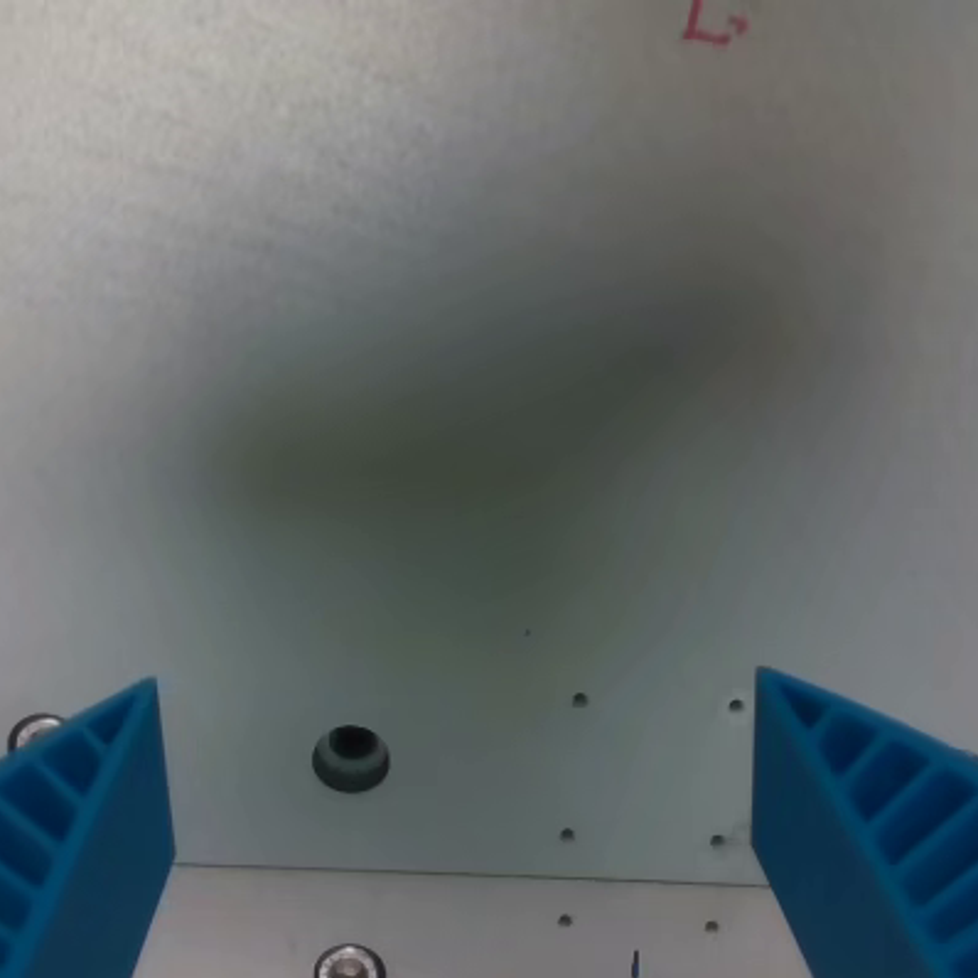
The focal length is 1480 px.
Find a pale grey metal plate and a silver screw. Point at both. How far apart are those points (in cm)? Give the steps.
Pale grey metal plate: pixel (463, 369), depth: about 26.3 cm
Silver screw: pixel (352, 974), depth: about 31.8 cm
Gap in the image plane: about 12.3 cm
Depth gap = 31.8 - 26.3 = 5.5 cm
Distance = sqrt(gap in the image plane^2 + depth gap^2) = sqrt(12.3^2 + 5.5^2) = 13.5 cm
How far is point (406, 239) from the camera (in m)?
0.253
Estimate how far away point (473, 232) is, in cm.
25.2
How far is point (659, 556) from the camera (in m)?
0.279
